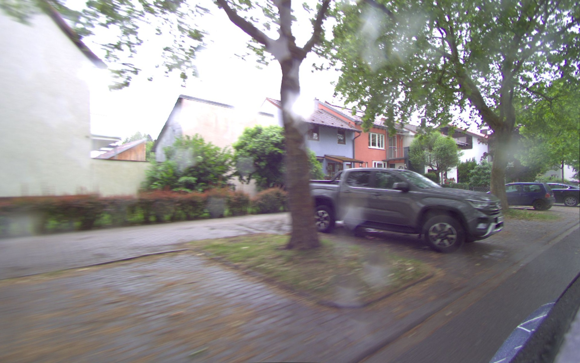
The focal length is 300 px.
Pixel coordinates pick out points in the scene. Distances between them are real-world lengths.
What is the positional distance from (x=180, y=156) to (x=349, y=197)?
34.4 feet

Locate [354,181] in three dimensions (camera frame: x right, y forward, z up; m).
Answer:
(1.83, 7.99, -0.09)

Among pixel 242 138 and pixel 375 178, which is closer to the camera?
pixel 375 178

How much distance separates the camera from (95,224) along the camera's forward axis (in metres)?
9.06

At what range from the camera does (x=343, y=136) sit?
28.2m

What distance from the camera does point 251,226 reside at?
9.12m

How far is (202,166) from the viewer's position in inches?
607

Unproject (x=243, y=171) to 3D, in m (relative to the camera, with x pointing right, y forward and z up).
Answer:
(-2.41, 16.73, 0.32)

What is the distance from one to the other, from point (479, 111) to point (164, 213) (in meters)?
16.8

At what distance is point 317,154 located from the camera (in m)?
24.4

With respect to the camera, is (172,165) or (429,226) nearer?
(429,226)

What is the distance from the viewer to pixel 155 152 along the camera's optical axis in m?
20.4

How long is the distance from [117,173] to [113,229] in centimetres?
751

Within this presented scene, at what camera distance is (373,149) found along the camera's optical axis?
1139 inches

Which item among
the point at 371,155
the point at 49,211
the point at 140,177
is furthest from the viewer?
the point at 371,155

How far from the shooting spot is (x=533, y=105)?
16.6 m

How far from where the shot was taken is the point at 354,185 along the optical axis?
320 inches

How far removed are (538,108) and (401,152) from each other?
561 inches

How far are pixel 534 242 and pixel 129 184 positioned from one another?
1621cm

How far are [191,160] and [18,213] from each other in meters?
8.13

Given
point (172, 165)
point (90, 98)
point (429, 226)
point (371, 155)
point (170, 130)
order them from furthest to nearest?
point (371, 155) → point (170, 130) → point (172, 165) → point (90, 98) → point (429, 226)

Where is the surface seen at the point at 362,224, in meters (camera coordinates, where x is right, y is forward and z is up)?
(1.96, 7.68, -1.14)
